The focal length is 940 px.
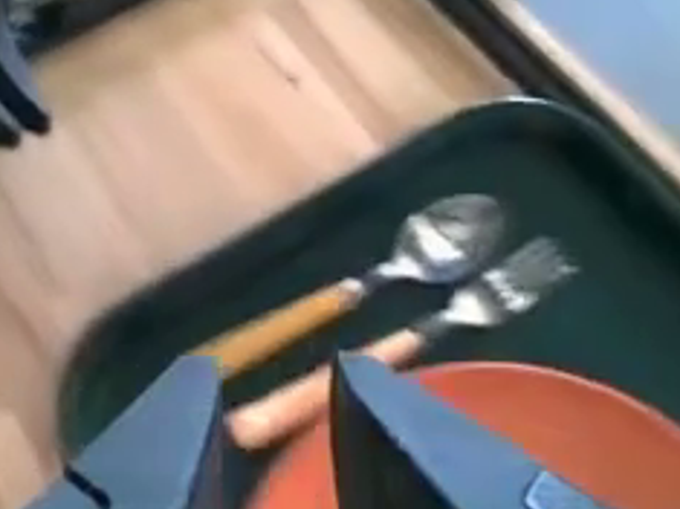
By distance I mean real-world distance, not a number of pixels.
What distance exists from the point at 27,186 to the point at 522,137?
12.04 inches

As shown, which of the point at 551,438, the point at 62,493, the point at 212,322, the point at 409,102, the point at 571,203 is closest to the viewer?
the point at 62,493

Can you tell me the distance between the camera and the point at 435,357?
519 mm

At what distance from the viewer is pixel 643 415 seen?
1.542ft

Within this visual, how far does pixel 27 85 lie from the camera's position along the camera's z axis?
36.8 centimetres

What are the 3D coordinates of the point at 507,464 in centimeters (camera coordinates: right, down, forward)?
(1.3, 1.7, 8.0)

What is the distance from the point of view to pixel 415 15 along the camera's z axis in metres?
0.639

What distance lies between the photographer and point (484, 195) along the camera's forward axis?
1.864 ft

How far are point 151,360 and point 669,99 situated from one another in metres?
1.382

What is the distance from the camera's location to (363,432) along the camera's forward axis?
3.62 inches

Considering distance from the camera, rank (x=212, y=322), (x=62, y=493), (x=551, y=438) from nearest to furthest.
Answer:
(x=62, y=493) → (x=551, y=438) → (x=212, y=322)

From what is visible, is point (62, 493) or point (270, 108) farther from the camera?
point (270, 108)

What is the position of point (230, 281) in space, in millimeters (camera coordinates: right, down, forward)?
(-64, 16, 532)

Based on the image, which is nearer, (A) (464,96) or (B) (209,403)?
(B) (209,403)

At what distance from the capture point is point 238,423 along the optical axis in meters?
0.488

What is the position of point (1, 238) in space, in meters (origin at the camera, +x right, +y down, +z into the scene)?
(-0.209, -0.010, 0.554)

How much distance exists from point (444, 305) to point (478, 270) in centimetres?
2.9

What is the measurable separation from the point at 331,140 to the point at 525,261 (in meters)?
0.139

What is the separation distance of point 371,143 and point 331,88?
0.167 ft

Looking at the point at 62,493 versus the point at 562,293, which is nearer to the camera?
the point at 62,493

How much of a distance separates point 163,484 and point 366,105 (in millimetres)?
545

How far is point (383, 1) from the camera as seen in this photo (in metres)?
0.645

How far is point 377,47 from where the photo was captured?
0.625 metres
